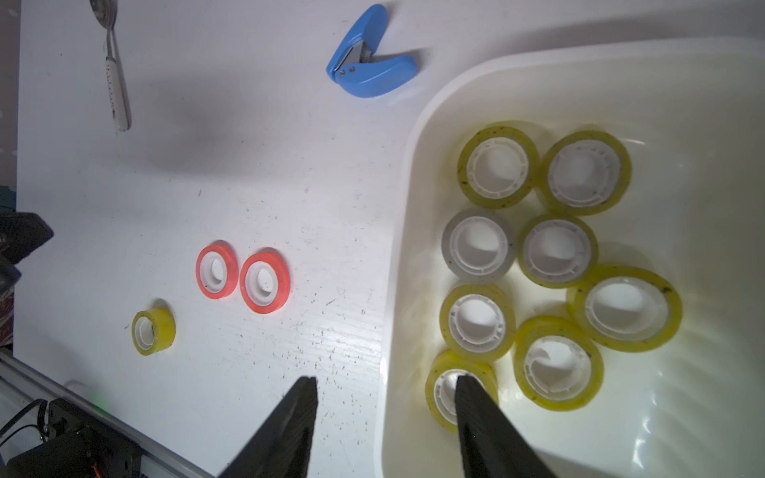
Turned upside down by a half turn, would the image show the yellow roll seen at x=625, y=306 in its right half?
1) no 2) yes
1)
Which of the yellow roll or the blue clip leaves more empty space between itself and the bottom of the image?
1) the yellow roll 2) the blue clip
2)
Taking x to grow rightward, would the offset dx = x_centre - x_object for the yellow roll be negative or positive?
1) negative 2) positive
1)
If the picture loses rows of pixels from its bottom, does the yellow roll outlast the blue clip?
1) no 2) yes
1)
